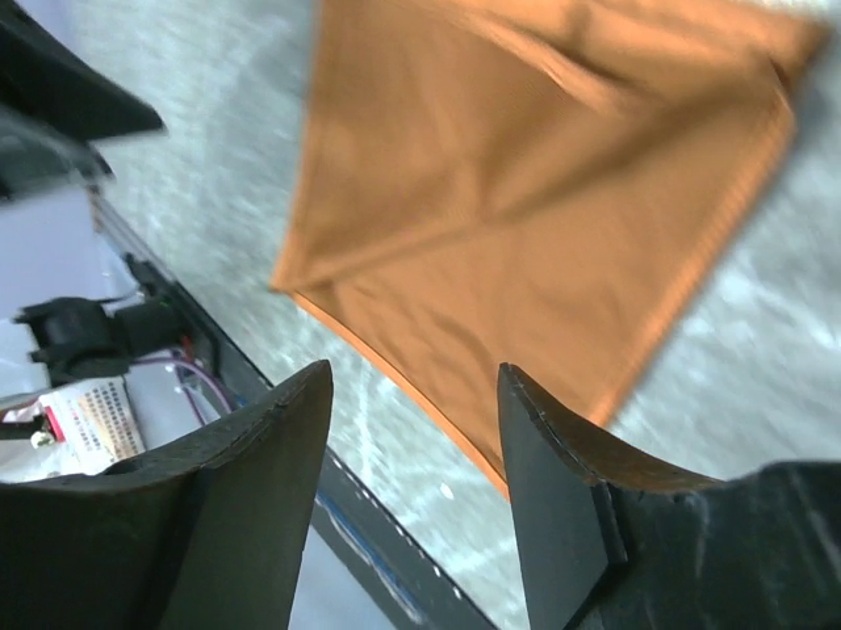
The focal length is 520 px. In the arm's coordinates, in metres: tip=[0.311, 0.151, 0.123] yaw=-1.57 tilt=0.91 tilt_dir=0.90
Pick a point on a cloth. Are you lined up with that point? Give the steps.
Cloth: pixel (532, 171)
Going straight down, the gripper lands at: (600, 291)
Offset right in the image ≈ -0.037 m
Offset up in the image ≈ 0.047 m
Image right, in the arm's axes = (cos(yaw), sin(yaw)) = (cos(-1.57), sin(-1.57)) = (0.001, -1.000)
Image up, in the arm's axes = (-sin(yaw), cos(yaw)) = (1.000, 0.001)
Move = offset right × image right + offset up × image up = -0.037 × (0.001, -1.000) + 0.047 × (1.000, 0.001) = (0.047, 0.037) m
Goal = tip + move = (0.311, 0.151) + (0.047, 0.037) = (0.358, 0.188) m
Length of the move = √(0.047² + 0.037²) = 0.060 m
Lined up (within 0.02 m)? 0.060 ≥ 0.02, so no
